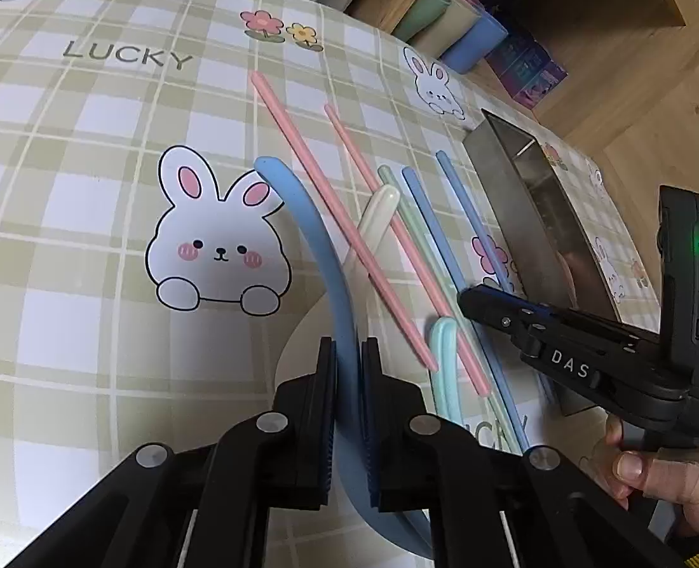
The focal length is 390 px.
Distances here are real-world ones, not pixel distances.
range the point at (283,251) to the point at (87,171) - 109 millimeters
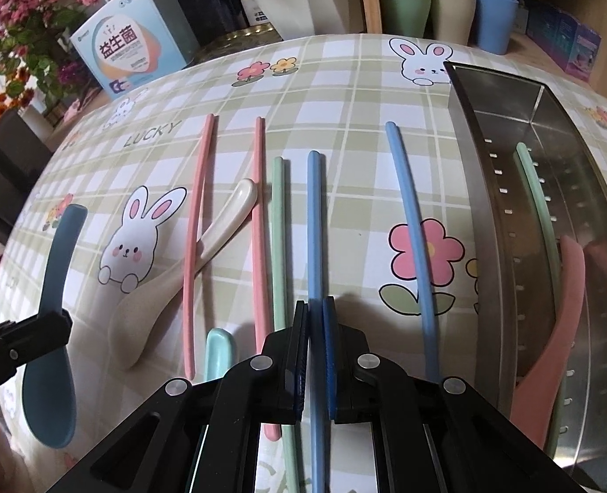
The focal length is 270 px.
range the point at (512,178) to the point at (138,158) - 329 millimeters
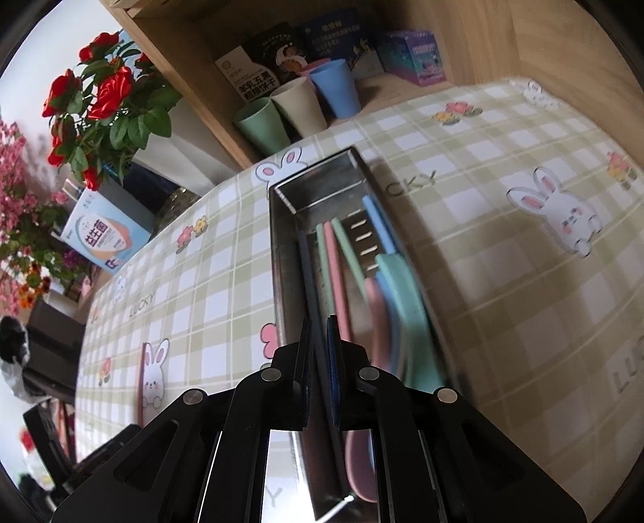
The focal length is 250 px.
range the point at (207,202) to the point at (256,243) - 170 millimeters
